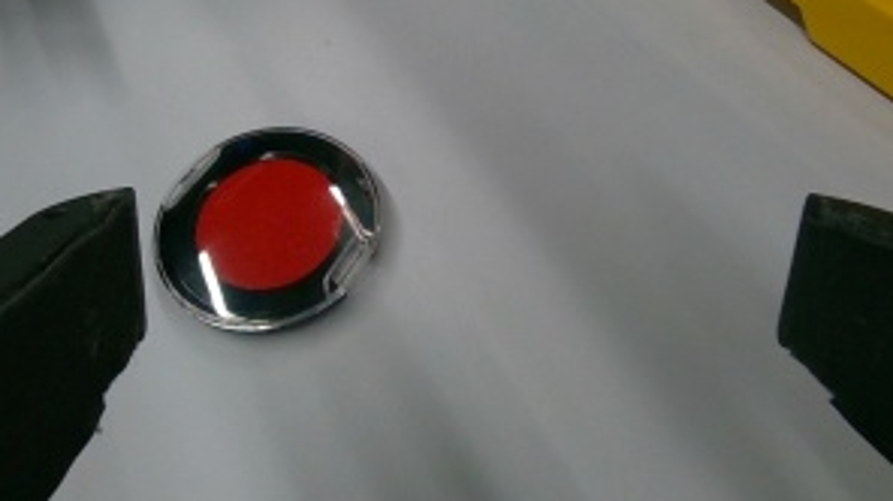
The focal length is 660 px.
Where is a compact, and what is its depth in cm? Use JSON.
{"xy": [270, 221], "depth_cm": 17.9}
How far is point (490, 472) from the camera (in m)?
0.145
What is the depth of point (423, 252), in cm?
17.9
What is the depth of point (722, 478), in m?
0.141
